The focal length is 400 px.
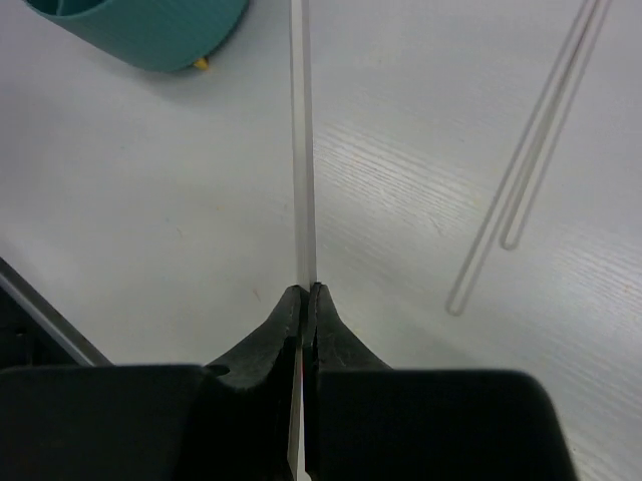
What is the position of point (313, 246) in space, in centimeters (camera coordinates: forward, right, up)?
(27.3, -0.7, -0.2)

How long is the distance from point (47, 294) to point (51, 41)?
24.3 centimetres

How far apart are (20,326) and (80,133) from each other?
0.181 m

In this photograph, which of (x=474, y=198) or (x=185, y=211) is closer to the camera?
(x=474, y=198)

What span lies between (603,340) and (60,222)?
423mm

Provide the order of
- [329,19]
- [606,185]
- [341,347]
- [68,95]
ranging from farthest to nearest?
[68,95] → [329,19] → [606,185] → [341,347]

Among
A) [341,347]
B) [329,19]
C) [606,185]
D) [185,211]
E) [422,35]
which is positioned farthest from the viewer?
[185,211]

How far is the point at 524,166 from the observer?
0.228 m

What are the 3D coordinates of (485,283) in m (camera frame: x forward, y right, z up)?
(0.232, 0.095, -0.023)

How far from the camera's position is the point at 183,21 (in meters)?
0.255

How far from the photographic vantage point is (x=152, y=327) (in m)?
0.314

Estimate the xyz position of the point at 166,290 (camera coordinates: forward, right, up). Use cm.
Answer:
(31.2, -12.4, -3.7)

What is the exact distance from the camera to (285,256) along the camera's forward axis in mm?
278

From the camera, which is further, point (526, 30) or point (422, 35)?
point (422, 35)

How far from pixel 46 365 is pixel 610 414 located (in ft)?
1.371

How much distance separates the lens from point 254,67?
29.6cm

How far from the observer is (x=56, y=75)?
37.3 cm

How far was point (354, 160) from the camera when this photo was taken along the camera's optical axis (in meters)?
0.264

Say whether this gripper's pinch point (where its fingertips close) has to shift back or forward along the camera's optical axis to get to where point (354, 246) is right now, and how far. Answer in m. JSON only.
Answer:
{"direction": "forward", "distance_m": 0.112}

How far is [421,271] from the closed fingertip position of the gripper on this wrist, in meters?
0.116

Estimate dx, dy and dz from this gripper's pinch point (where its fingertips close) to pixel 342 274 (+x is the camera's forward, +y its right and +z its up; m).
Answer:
(0.113, 0.018, -0.001)

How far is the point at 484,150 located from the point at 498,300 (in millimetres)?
89

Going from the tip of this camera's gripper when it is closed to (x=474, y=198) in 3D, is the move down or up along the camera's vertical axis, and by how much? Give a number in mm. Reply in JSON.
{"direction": "up", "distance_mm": 46}

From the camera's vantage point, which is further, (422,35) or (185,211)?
(185,211)

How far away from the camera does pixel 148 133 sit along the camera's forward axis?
1.075ft

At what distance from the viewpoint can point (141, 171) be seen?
328 mm

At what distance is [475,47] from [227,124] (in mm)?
180
